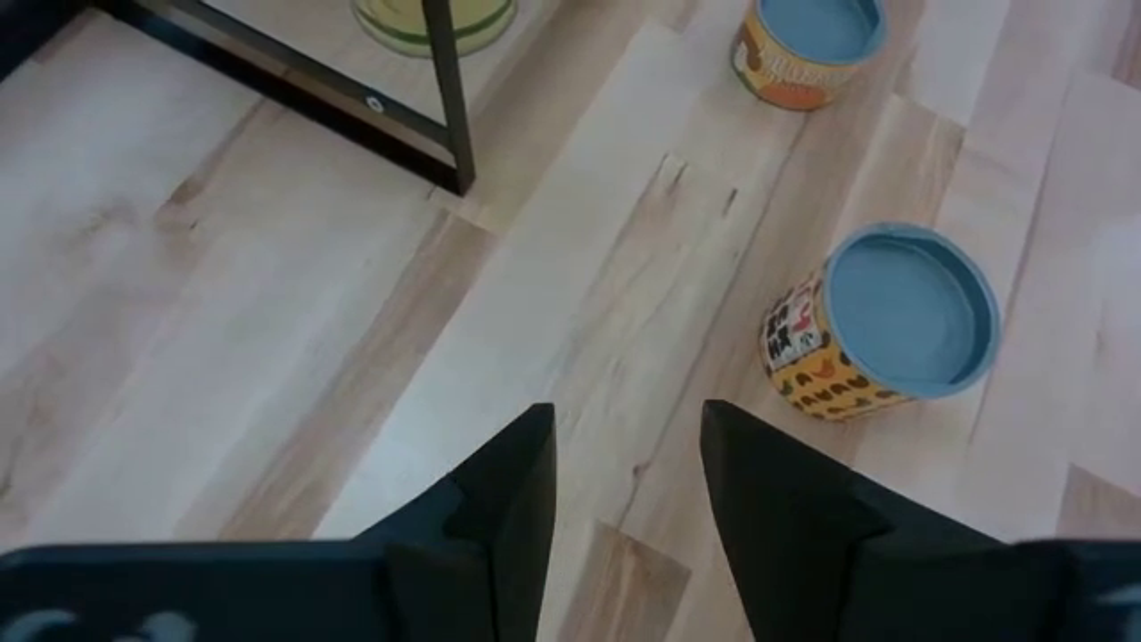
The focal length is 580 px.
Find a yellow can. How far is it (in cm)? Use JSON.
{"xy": [806, 41], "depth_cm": 26.7}
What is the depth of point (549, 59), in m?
0.29
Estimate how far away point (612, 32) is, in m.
0.29
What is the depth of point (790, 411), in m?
0.24
